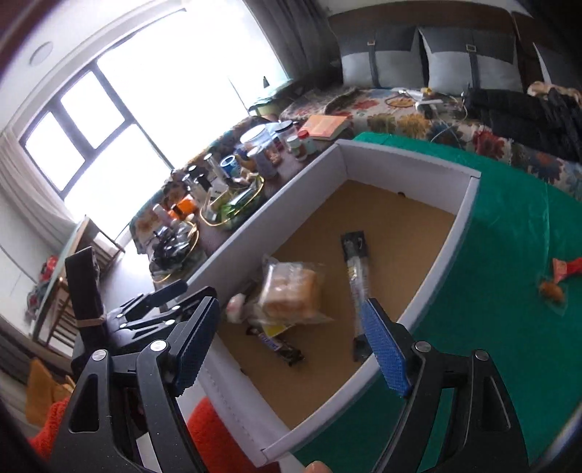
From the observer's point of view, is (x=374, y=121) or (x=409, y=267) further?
(x=374, y=121)

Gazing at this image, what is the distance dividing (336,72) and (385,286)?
64.69 inches

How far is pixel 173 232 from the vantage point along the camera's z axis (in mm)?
670

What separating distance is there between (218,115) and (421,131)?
2443 mm

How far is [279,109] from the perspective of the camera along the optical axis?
1264 mm

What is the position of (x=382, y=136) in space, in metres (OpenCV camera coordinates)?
(0.286, -0.313, 0.579)

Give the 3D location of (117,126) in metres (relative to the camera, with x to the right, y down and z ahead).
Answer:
(-1.953, -1.309, 1.734)

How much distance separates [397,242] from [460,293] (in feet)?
0.465

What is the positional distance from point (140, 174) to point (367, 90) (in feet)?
8.260

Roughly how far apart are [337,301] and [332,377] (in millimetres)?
119

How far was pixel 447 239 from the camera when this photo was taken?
0.222 metres

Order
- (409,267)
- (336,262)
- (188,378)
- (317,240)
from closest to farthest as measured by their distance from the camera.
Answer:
1. (188,378)
2. (409,267)
3. (336,262)
4. (317,240)

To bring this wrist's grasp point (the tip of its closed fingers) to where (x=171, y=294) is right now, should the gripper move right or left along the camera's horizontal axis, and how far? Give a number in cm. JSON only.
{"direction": "left", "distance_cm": 14.3}

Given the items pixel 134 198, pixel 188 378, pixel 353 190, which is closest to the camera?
pixel 188 378

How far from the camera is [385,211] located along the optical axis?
0.400 m

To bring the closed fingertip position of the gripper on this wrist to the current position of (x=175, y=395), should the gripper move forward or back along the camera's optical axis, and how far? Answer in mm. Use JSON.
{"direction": "back", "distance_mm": 74}

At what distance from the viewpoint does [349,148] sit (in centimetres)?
43.3

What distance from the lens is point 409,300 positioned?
28.4 cm

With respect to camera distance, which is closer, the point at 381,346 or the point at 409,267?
the point at 381,346

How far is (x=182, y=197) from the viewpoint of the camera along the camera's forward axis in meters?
1.011

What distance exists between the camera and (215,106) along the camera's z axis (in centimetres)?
226.6

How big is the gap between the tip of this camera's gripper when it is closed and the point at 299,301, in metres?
0.177

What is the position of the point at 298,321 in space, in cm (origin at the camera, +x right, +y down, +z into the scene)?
(1.5, 12.0, 31.6)

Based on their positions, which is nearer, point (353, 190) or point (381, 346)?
point (381, 346)

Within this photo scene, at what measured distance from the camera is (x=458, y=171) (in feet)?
0.902

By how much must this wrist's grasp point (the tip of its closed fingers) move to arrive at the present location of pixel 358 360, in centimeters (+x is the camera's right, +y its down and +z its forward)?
(9.5, 12.6, 13.3)

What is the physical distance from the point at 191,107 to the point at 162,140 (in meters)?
0.520
